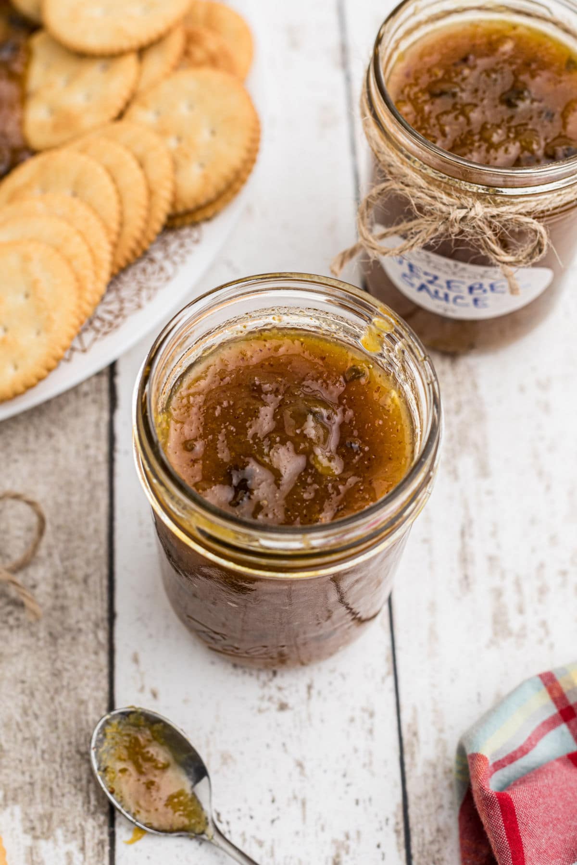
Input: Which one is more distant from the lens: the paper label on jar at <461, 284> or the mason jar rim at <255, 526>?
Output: paper label on jar
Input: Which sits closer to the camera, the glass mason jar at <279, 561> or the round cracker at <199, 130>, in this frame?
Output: glass mason jar
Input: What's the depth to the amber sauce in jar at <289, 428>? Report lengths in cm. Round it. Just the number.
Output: 36
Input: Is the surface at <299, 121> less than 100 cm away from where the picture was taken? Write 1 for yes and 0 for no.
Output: 1
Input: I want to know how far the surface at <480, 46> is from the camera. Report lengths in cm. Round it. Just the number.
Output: 43
